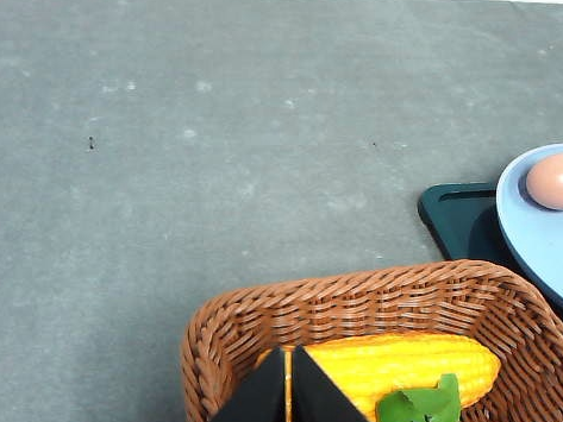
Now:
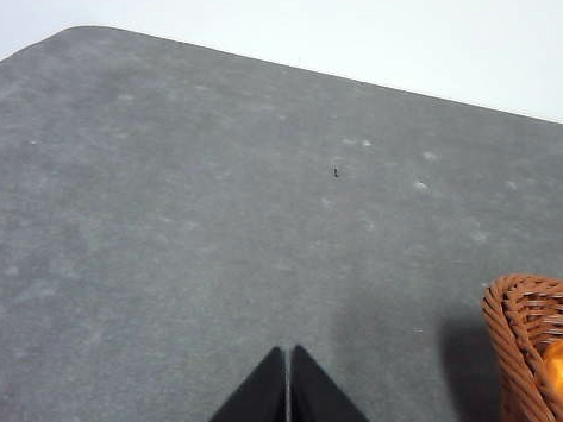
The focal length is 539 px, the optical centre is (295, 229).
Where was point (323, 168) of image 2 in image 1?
[75, 140]
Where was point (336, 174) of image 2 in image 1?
[91, 144]
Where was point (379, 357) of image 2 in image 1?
[124, 386]
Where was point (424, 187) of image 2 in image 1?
[193, 135]
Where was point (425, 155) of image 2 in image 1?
[199, 86]
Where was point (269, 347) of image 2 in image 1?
[2, 416]
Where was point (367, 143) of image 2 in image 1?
[131, 85]
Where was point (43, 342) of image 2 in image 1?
out of view
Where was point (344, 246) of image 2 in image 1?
[95, 249]
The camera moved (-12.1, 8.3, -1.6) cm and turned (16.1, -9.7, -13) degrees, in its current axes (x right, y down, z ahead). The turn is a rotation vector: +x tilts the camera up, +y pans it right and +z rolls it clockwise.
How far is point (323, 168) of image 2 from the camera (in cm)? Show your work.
Match in image 1: (75, 140)
Lens distortion: small
With the camera's turn undone = (75, 140) rotated by (-16.1, 9.7, 13) degrees = (185, 258)
Shift in x = 185 - 323 = -138 px
Pixels from centre = 185 - 295 = -110 px
Depth = (focal length * move right - pixels from centre * move ahead) / shift = (539 * (-12.1) - (-110) * (-1.6)) / (-138) = (-6521.9 - 176) / (-138) = -6697.9 / (-138) = 48.5 cm
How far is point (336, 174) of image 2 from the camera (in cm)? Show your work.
Match in image 1: (91, 144)
Lens distortion: small
With the camera's turn undone = (91, 144) rotated by (-16.1, 9.7, 13) degrees = (198, 265)
Shift in x = 198 - 336 = -138 px
Pixels from centre = 198 - 295 = -97 px
Depth = (focal length * move right - pixels from centre * move ahead) / shift = (539 * (-12.1) - (-97) * (-1.6)) / (-138) = (-6521.9 - 155.2) / (-138) = -6677.1 / (-138) = 48.4 cm
